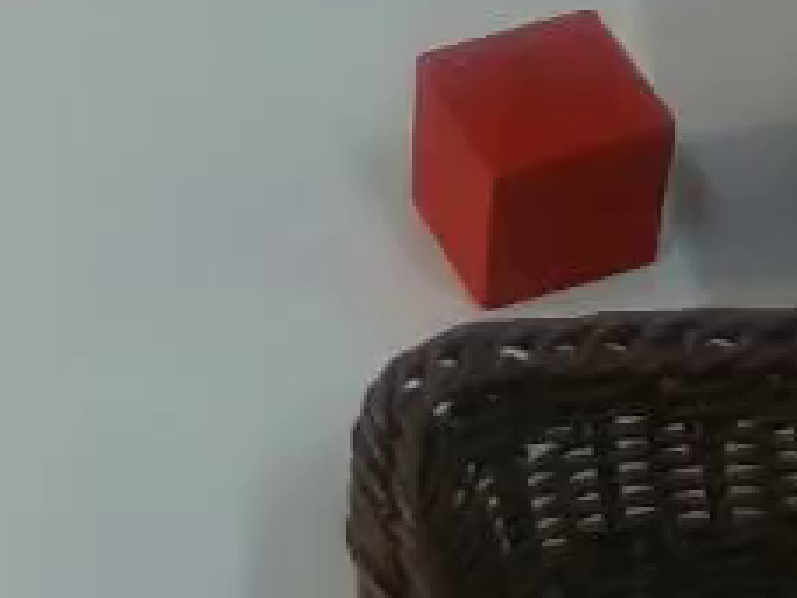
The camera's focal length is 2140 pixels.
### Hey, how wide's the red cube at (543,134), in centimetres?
7.0 cm

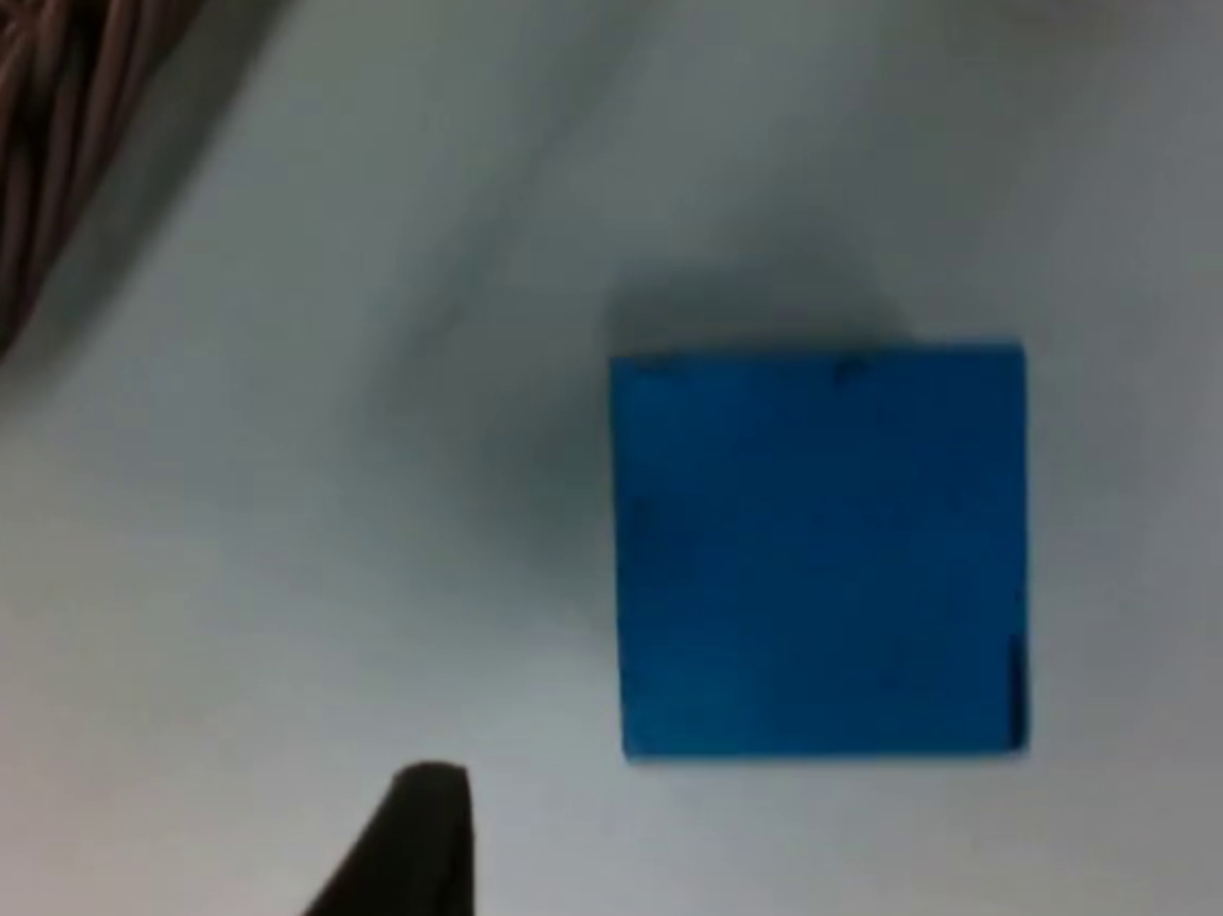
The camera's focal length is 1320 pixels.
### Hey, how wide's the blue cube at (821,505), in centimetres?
4.9 cm

